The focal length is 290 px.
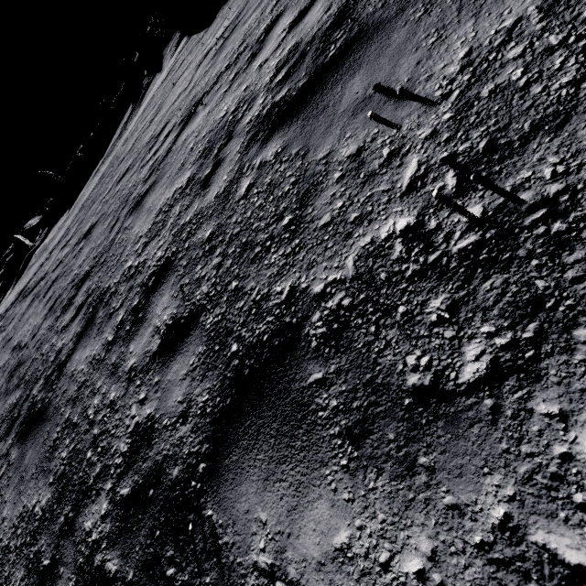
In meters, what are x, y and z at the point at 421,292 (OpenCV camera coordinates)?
(0.55, 0.00, 1.26)

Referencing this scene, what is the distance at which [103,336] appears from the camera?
3795 mm

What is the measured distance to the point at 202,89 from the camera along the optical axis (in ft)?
19.7

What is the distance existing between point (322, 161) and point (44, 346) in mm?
7092

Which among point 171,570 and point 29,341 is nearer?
point 171,570

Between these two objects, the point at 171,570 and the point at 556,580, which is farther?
the point at 171,570

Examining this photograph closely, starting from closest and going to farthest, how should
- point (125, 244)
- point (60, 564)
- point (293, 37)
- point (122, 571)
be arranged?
point (122, 571)
point (60, 564)
point (293, 37)
point (125, 244)

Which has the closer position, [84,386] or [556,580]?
[556,580]

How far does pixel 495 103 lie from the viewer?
1.36 m

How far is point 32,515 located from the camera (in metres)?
3.15

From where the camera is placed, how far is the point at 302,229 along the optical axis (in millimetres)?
1953

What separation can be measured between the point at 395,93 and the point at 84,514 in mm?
3957

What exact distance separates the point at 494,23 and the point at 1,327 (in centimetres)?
1892

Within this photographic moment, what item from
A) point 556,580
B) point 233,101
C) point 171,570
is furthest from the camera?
point 233,101

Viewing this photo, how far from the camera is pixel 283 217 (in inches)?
84.5

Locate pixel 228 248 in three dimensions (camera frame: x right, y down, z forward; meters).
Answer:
(-0.55, -0.38, 2.51)

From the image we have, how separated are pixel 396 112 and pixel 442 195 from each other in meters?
0.77

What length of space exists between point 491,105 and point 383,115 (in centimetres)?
64

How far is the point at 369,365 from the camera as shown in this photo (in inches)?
51.2

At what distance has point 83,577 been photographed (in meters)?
2.12

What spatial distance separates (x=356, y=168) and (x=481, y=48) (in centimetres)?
83

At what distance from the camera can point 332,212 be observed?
5.97 feet

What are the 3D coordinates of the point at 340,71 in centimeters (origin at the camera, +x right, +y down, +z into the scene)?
(38, -179, 238)
